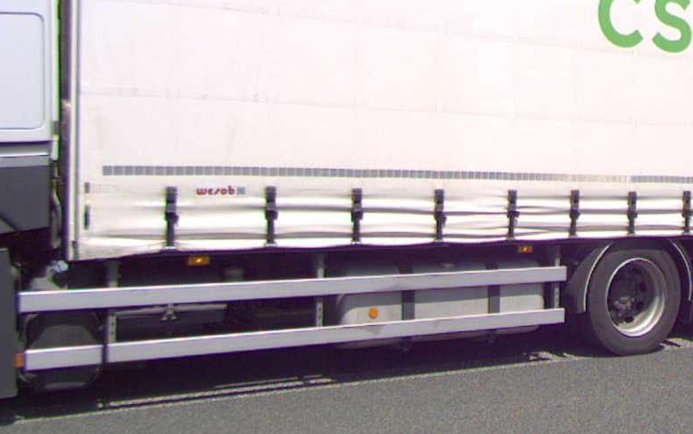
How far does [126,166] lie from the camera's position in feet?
17.4

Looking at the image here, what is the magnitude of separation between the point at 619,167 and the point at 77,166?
375 cm

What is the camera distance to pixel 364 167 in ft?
18.8

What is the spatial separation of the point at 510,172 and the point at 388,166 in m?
0.92

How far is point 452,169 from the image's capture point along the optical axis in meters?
5.95

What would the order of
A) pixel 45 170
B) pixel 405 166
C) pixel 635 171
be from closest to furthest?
pixel 45 170, pixel 405 166, pixel 635 171

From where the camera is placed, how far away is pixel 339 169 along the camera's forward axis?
5690 millimetres

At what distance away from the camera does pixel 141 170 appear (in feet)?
17.6

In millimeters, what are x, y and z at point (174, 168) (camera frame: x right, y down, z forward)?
(-958, -279, 5426)

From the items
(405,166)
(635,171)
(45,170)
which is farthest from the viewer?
(635,171)

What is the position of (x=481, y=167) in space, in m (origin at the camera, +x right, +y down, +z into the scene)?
(0.94, -0.33, 6.00)

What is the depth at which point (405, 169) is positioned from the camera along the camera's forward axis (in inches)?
229

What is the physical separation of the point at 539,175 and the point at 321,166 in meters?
1.75

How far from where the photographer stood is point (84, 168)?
207 inches

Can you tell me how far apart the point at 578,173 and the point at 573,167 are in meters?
0.06

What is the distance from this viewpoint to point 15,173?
5149 mm

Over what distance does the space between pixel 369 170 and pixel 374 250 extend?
52cm

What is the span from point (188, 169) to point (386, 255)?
1562mm

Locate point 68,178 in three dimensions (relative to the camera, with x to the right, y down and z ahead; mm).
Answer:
(-1476, -217, 5265)

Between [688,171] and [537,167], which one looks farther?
[688,171]

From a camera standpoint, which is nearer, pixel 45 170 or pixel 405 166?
pixel 45 170

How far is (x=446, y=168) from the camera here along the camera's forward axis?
233 inches

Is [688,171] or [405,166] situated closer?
[405,166]
